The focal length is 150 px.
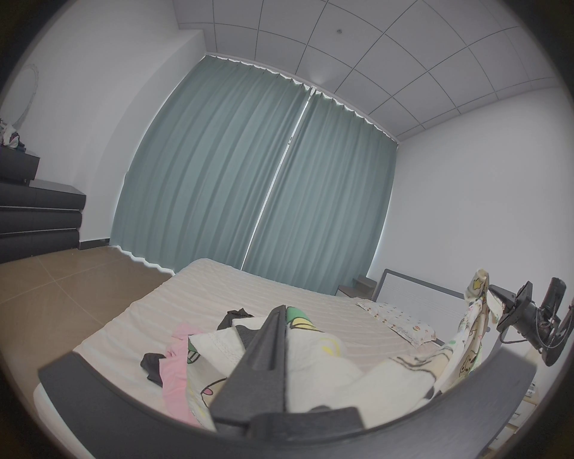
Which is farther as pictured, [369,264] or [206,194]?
[369,264]

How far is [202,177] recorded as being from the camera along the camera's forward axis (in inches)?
57.49

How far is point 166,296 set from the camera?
1.813ft

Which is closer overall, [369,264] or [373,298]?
[373,298]

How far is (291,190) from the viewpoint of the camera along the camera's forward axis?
5.461ft

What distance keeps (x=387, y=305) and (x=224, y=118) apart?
2.68m

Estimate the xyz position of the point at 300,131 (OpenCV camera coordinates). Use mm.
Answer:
(183, -1179, 1661)

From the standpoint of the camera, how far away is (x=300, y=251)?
1715 mm

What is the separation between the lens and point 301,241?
1.71 meters

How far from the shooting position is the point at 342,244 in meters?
1.84

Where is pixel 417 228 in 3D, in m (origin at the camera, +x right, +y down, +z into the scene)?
(1.507, -0.009, 1.435)

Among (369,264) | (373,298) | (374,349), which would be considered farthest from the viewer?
(369,264)

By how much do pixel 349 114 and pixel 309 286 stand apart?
242.0cm

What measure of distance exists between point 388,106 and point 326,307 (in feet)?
8.36

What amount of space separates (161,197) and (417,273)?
9.254ft

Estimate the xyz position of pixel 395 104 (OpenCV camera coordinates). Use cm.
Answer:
(144.8, -164.4, 140.2)

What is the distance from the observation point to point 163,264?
1404 millimetres

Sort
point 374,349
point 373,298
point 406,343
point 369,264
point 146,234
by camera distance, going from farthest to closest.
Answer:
point 369,264 → point 373,298 → point 146,234 → point 406,343 → point 374,349

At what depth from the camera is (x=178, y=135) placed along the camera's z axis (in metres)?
1.36

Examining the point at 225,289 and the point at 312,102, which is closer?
the point at 225,289

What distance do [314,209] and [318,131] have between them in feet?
3.27

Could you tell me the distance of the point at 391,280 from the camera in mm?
1528

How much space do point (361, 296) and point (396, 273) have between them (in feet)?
1.64
